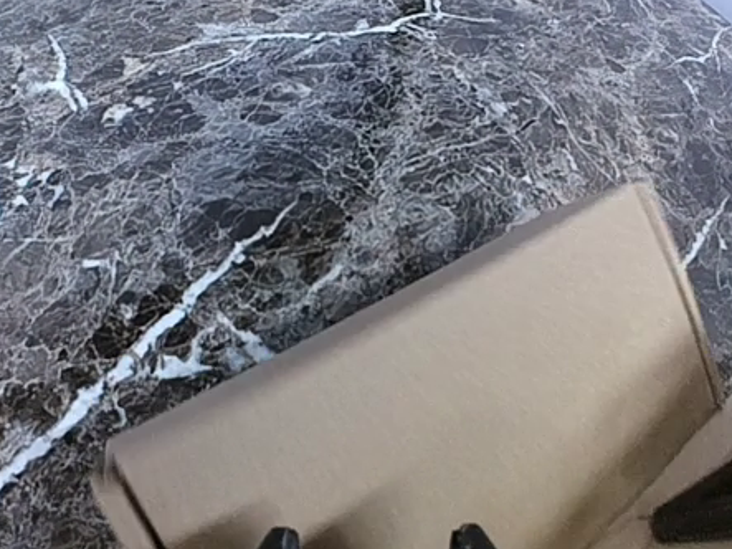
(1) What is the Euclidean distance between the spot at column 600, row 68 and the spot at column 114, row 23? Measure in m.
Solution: Approximately 0.317 m.
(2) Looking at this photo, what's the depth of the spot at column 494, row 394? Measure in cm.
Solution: Looks like 14.7 cm.
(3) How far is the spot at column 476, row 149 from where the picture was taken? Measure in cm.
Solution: Looks like 28.1 cm.
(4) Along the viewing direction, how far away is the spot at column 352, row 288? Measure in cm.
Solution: Depth: 22.4 cm.
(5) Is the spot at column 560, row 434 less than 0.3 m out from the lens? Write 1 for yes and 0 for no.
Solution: 1
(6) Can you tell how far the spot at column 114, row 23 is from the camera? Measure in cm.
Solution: Estimated at 27.6 cm.
